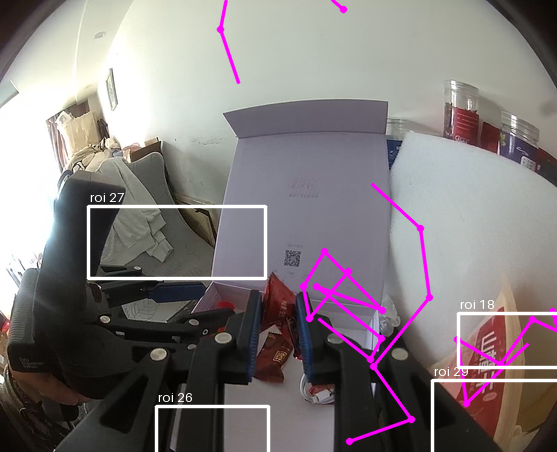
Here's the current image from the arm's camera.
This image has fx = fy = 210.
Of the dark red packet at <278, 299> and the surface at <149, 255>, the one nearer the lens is the dark red packet at <278, 299>.
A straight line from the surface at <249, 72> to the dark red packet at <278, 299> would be 529 millimetres long.
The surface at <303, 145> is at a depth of 273 millimetres.
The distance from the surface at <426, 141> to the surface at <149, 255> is 919 millimetres.
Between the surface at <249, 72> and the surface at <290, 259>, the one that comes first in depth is the surface at <290, 259>.
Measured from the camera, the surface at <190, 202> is 949 millimetres away.
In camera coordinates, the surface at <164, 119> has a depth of 755 millimetres.
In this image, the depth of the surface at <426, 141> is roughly 175 millimetres.
